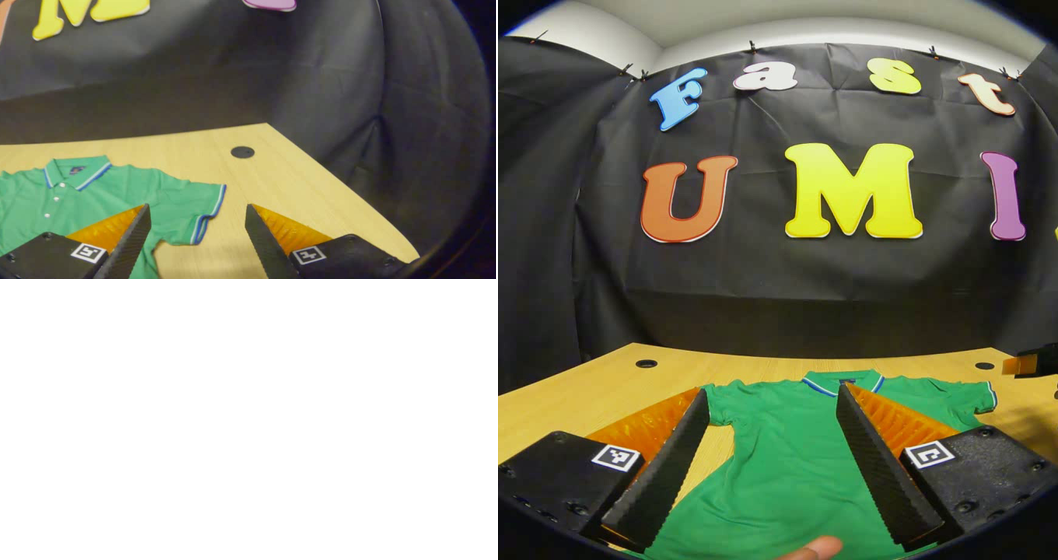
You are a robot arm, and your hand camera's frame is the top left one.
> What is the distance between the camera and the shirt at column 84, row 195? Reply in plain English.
Approximately 0.228 m.
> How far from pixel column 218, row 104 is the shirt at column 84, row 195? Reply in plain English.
Roughly 0.387 m.
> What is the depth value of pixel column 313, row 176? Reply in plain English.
About 0.374 m from the camera.
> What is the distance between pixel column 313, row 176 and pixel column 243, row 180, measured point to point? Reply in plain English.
About 0.144 m apart.
